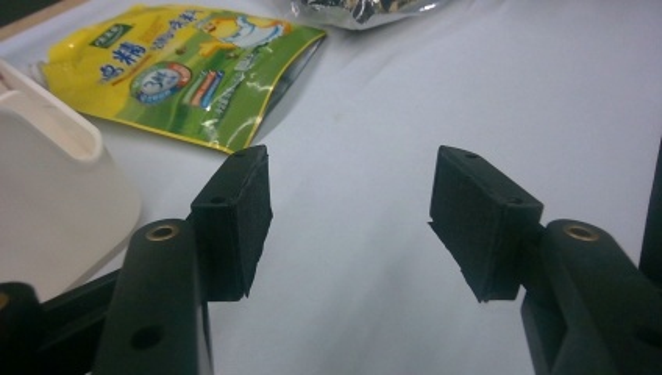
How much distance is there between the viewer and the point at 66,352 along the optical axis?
2.48 inches

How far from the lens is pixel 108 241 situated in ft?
0.512

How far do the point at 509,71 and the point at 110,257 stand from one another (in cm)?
26.8

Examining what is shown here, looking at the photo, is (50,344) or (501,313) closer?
(50,344)

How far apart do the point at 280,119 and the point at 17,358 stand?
0.181 m

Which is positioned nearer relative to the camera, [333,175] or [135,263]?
[135,263]

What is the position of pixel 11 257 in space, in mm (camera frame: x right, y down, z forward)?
(-118, 26, 124)

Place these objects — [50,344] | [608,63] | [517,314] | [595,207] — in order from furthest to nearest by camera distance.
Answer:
[608,63] → [595,207] → [517,314] → [50,344]

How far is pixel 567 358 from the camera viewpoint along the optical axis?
57mm

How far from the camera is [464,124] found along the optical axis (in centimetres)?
20.6

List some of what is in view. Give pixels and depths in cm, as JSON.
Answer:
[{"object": "pouch", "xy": [188, 71], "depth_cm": 23.0}]

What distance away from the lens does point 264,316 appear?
143 mm

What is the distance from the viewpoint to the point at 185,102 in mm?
211

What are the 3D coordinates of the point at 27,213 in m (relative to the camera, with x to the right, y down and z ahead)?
(-0.110, 0.009, 0.122)

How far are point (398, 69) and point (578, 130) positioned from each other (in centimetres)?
11.9

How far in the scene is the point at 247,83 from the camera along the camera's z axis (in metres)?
0.212

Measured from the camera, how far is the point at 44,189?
123 millimetres

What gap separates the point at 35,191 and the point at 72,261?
0.128 ft
